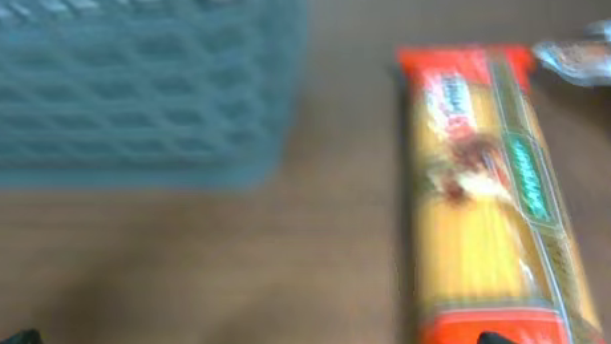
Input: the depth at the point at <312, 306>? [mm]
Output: The distance from the camera to the point at <312, 306> is 242 mm.
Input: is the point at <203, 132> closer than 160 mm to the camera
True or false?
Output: false
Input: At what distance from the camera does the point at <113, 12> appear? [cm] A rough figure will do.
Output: The depth of the point at <113, 12> is 20 cm.
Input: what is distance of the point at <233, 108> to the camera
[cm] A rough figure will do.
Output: The depth of the point at <233, 108> is 25 cm.
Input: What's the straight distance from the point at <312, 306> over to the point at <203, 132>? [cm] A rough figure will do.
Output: As the crow flies, the point at <312, 306> to the point at <203, 132> is 12 cm.
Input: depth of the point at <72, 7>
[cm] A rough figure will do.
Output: From where the picture was taken, the point at <72, 7> is about 19 cm away.
